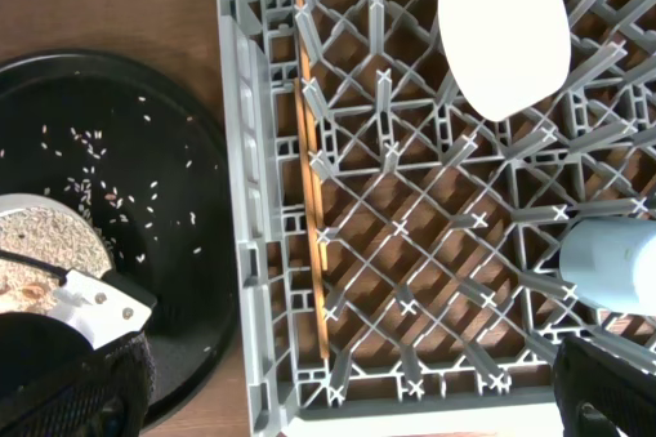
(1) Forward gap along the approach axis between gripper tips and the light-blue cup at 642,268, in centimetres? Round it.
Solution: 15
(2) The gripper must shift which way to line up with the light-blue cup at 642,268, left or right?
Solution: right
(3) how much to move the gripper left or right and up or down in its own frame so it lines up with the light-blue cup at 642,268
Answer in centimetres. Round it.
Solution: right: 19, down: 7
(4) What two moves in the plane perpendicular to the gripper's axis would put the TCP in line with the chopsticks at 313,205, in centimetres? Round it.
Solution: left: 3, down: 8
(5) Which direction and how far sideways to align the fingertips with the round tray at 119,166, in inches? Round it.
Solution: left: 9
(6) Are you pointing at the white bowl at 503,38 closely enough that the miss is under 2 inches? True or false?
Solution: false
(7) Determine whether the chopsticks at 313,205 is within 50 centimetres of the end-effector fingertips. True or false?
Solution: true
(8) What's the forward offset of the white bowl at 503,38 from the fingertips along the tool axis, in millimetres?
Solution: 221
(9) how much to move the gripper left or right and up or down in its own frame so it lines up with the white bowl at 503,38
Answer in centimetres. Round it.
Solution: right: 10, up: 6
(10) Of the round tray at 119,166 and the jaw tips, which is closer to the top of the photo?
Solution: the round tray at 119,166
